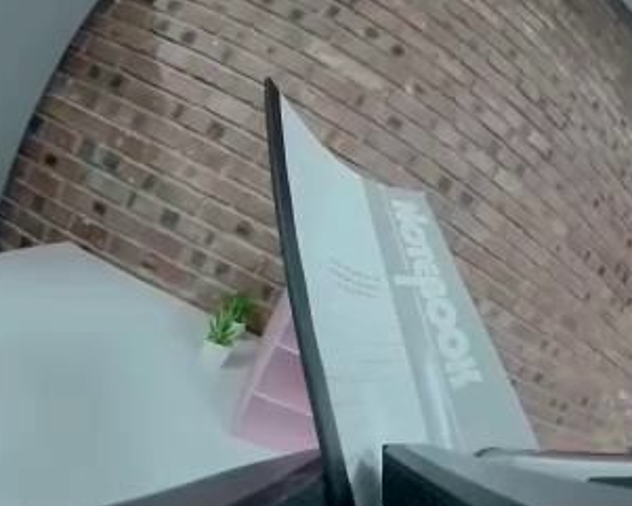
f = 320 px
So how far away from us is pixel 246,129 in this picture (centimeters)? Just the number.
72.7

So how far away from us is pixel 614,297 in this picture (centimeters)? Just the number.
89.9

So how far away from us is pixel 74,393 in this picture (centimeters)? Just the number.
32.9

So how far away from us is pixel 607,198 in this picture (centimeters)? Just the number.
84.6

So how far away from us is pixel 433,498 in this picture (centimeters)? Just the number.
6.7

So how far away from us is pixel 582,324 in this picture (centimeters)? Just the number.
89.5

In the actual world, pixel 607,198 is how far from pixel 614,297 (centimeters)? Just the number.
39.2

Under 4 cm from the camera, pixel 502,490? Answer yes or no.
no

